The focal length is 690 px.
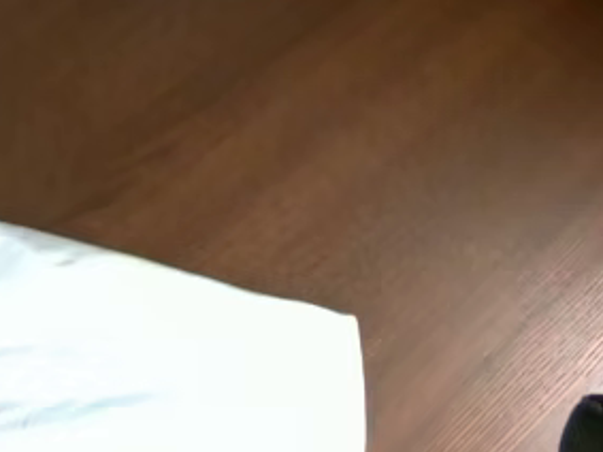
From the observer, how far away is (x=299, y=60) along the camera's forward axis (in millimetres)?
484

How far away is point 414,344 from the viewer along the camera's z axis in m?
0.457

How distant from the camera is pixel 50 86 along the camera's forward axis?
0.468 meters

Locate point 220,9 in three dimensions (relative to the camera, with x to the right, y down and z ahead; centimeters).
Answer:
(-5.9, -15.6, 48.6)

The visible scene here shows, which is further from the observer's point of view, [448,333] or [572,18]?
[572,18]

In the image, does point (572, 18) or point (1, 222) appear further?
point (572, 18)

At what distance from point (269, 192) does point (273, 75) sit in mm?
84

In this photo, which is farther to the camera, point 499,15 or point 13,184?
point 499,15

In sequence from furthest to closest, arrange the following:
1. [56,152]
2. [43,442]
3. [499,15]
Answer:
[499,15] → [56,152] → [43,442]

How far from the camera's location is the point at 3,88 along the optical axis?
466mm

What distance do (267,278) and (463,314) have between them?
12.9cm

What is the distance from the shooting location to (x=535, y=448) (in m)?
0.452

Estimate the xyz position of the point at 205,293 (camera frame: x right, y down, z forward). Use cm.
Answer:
(-6.3, 4.3, 45.2)

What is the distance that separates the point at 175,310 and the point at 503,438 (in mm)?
220

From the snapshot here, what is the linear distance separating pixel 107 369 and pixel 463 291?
0.771 ft

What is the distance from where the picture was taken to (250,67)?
0.481 metres

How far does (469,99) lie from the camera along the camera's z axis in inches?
19.22

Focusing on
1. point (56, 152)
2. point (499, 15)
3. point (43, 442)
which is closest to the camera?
point (43, 442)

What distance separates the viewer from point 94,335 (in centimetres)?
44.2

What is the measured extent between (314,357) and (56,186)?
0.675 ft

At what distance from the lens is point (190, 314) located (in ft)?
1.473

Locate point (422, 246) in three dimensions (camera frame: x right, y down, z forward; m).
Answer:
(0.079, 0.012, 0.469)

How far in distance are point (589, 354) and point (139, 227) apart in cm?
30.1
